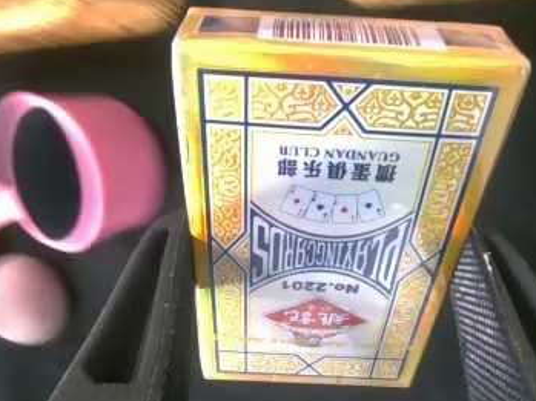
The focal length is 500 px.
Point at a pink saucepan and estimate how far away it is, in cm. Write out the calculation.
Pixel: (46, 162)
Opposite edges: (46, 245), (54, 96)
Size in pixels = √((54 − 46)² + (245 − 96)²) = 149 px
Actual size ≈ 8.9 cm
Depth = focal length × actual size / size in pixels = 500 × 8.9 / 149 = 29.9 cm
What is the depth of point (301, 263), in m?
0.125
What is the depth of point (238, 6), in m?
0.250
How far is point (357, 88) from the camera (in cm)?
9.5
